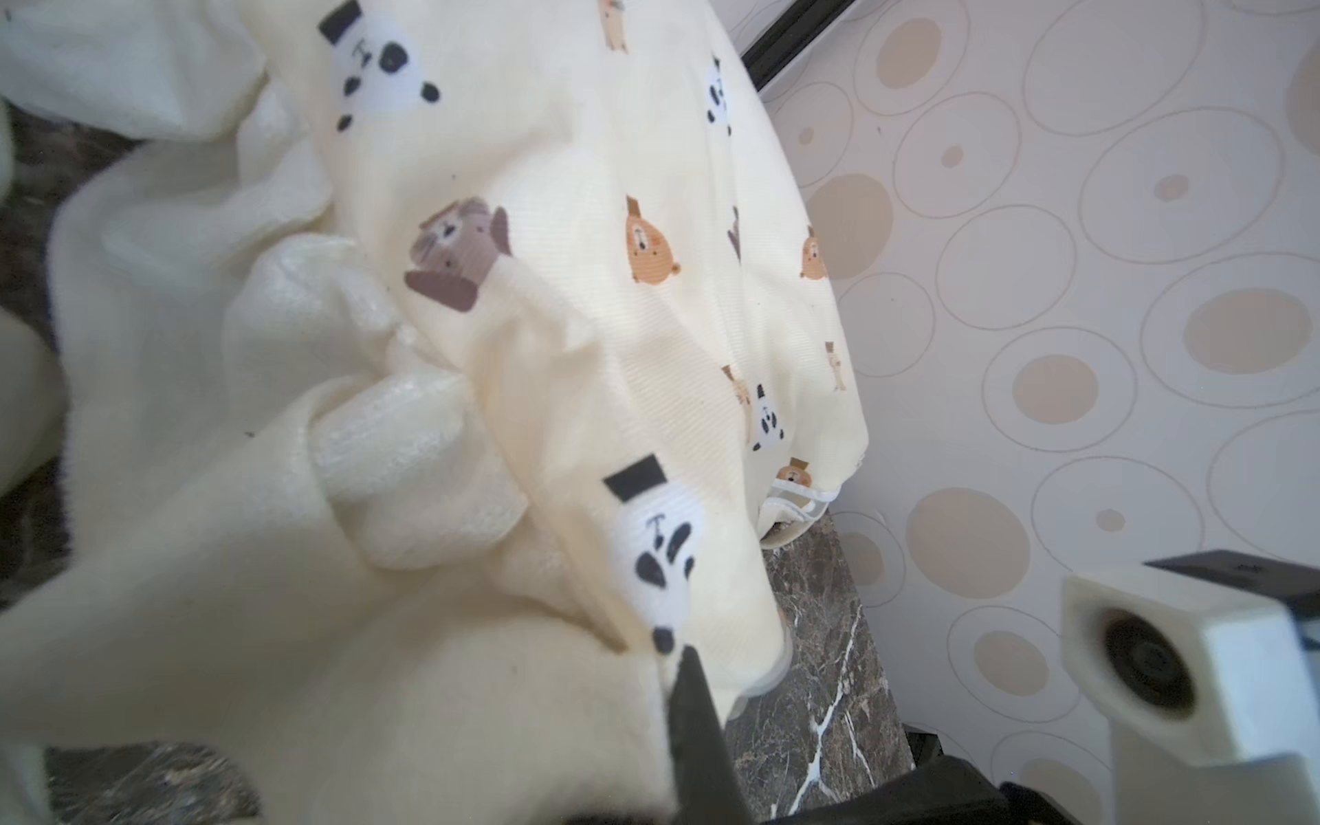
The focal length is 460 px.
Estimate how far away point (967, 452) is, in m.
0.460
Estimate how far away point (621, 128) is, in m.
0.174
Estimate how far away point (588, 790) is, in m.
0.060
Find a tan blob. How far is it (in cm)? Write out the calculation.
Position in the image: (969, 545)
Edge pixels: (945, 589), (991, 496)
Size in pixels = √((991 − 945)² + (589 − 496)²) = 104 px
True size ≈ 10.3 cm
Depth = focal length × true size / size in pixels = 460 × 10.3 / 104 = 45.6 cm
